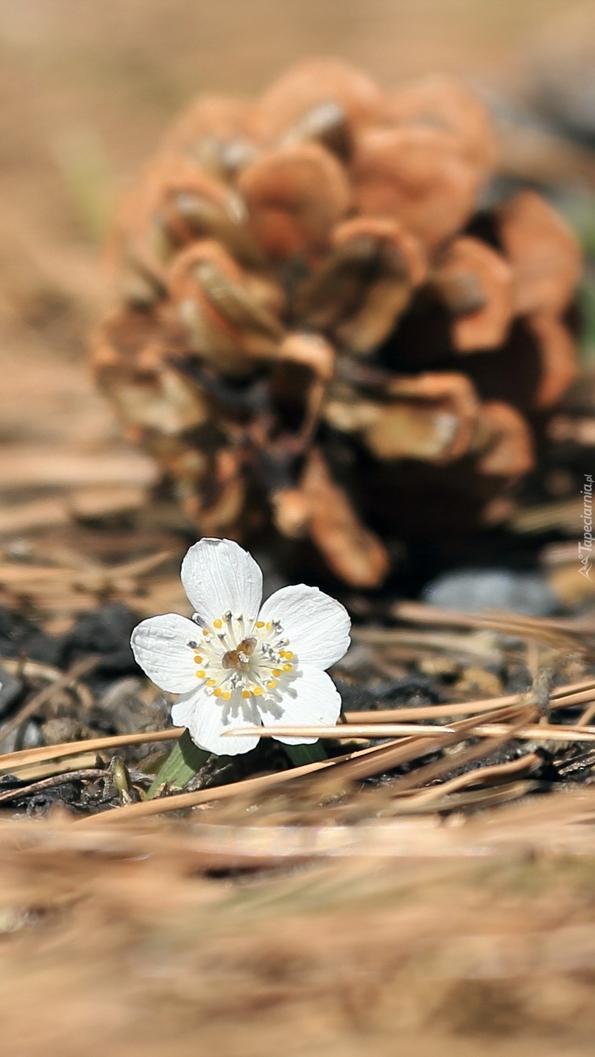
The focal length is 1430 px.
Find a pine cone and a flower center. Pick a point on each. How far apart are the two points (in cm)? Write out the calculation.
Pine cone: pixel (338, 317), depth ~ 15.6 cm
Flower center: pixel (242, 656), depth ~ 12.1 cm
Gap across the image ~ 3.5 cm
Depth gap = 15.6 - 12.1 = 3.5 cm
Total distance = sqrt(gap across the image**2 + depth gap**2) = sqrt(3.5**2 + 3.5**2) = 4.9 cm
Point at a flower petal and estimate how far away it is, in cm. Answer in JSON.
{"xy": [311, 623], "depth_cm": 12.1}
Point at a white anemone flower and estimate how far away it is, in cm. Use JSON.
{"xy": [244, 651], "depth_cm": 12.1}
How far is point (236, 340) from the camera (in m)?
0.15
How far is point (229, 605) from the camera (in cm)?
12.2
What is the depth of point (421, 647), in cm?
15.2
